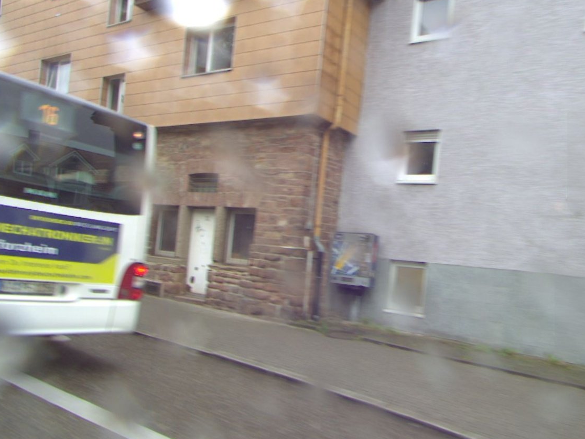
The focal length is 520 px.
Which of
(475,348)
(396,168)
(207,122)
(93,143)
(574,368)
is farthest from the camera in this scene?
(207,122)

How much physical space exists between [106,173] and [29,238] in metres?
1.04

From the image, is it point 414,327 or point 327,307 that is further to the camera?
point 327,307

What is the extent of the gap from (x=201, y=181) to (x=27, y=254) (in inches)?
280

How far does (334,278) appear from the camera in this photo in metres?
10.5

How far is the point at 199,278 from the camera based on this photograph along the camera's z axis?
39.1ft

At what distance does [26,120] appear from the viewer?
5.18 meters

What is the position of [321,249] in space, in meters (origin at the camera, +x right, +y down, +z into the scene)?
(0.58, 0.58, 10.26)

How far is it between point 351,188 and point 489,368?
4936 millimetres

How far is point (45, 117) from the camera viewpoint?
530cm

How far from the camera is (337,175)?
11.0m

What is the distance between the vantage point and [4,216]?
197 inches

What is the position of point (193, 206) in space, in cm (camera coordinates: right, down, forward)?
(-219, -27, 1201)

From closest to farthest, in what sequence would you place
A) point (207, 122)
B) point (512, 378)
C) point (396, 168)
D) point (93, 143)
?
point (93, 143), point (512, 378), point (396, 168), point (207, 122)

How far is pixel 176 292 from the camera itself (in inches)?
471

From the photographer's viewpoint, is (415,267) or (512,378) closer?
(512,378)

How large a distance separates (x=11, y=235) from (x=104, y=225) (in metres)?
0.87

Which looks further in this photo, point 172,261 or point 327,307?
point 172,261

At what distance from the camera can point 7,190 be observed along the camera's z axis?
5.01 meters

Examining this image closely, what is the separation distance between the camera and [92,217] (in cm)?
561

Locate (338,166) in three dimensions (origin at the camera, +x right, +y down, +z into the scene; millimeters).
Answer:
(995, -1091, 11070)

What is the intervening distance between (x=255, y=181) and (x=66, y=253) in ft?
19.2

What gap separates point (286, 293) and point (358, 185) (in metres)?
2.74
